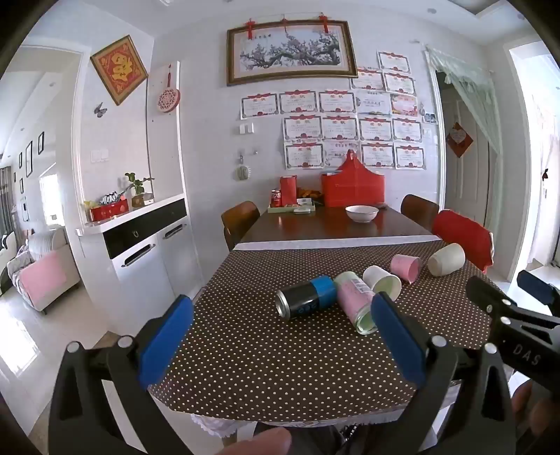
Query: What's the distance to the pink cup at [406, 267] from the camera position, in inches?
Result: 18.4 in.
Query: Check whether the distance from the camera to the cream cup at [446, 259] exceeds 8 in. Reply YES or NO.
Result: YES.
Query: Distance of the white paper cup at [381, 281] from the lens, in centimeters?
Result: 40.8 cm.
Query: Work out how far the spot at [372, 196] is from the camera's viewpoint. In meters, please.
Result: 1.307 m.
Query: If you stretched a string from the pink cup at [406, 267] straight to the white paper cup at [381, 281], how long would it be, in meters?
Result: 0.118 m.
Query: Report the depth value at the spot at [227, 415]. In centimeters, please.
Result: 21.1 cm.
